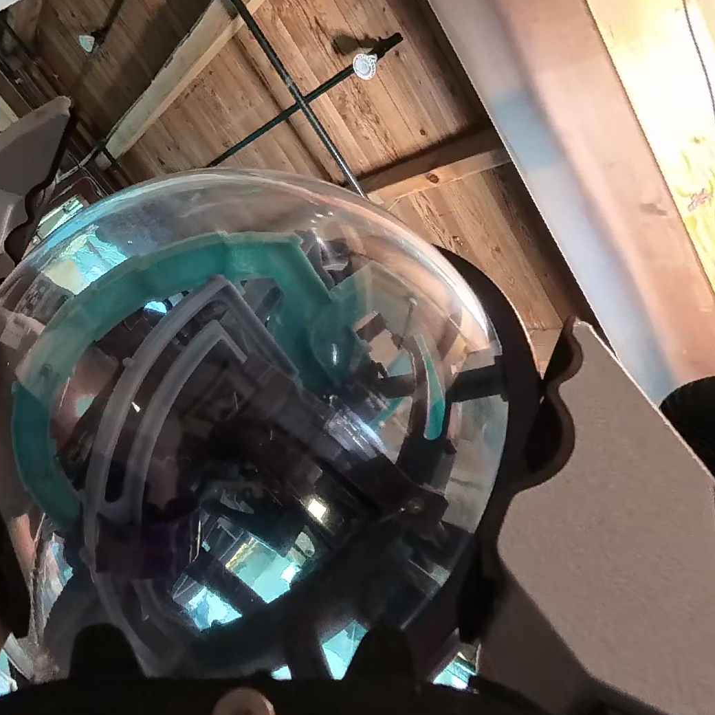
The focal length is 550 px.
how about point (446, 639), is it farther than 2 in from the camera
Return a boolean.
true
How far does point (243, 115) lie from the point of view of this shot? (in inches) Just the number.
144.9
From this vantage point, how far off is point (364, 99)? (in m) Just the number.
3.044
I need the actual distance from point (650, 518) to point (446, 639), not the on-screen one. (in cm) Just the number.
5.2
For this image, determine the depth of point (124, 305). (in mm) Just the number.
115
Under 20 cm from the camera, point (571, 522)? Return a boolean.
true
